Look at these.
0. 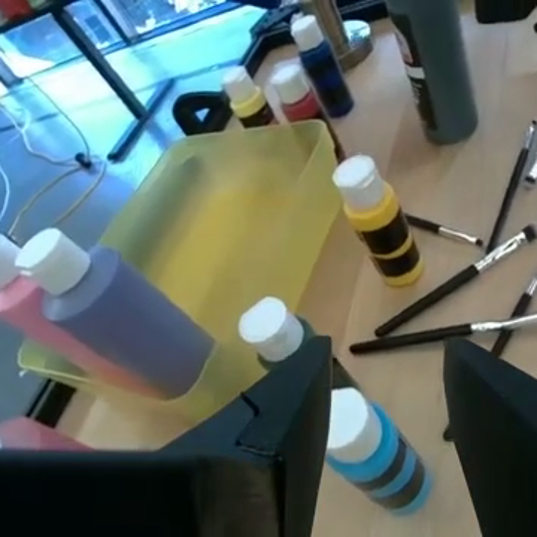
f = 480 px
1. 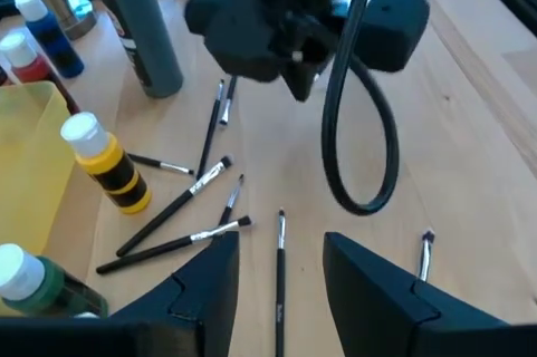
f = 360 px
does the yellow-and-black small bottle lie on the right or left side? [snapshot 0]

right

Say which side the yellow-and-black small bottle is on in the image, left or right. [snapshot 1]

left

